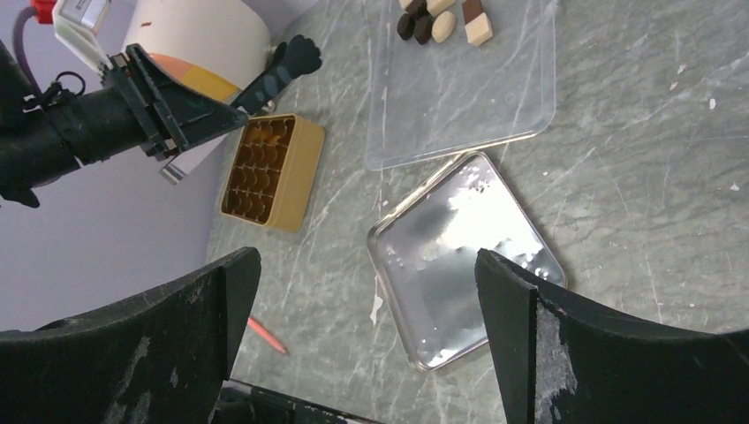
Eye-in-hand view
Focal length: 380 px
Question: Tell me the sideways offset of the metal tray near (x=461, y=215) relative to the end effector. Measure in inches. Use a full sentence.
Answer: The off-center distance of the metal tray near (x=461, y=215) from the gripper centerline is 3.6 inches right.

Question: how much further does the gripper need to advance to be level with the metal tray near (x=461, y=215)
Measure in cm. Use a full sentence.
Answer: Ignoring sideways offset, the metal tray near (x=461, y=215) is ahead of the fingertips along the gripper's axis by 17.9 centimeters.

